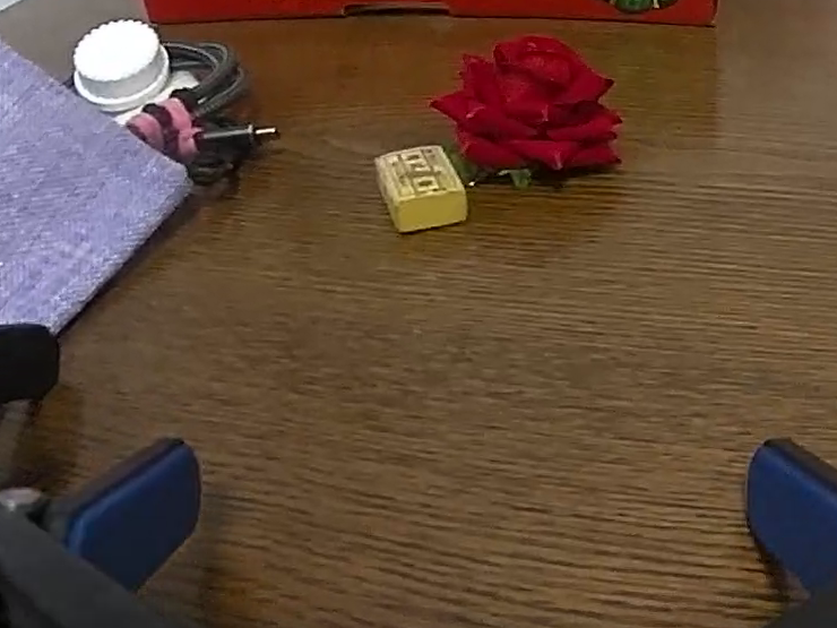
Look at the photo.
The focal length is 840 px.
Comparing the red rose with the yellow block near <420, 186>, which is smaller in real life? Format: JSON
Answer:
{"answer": "yellow block"}
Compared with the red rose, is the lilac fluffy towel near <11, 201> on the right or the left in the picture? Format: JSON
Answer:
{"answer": "left"}
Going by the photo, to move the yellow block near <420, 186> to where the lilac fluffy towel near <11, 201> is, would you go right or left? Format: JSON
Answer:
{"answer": "left"}
